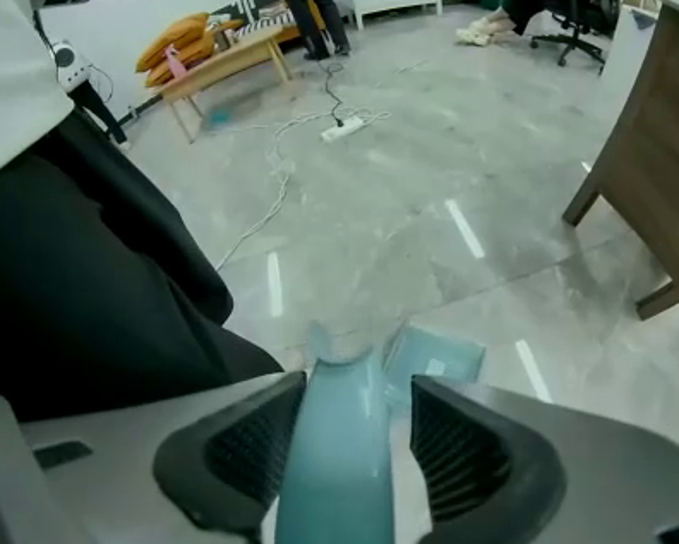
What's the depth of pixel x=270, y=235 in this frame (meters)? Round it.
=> 1.04
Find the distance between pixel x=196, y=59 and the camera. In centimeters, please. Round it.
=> 126
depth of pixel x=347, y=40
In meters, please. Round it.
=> 1.66
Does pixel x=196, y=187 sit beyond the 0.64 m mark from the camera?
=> yes
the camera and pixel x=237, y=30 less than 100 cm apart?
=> no
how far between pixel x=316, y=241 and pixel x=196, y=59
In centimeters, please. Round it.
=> 153
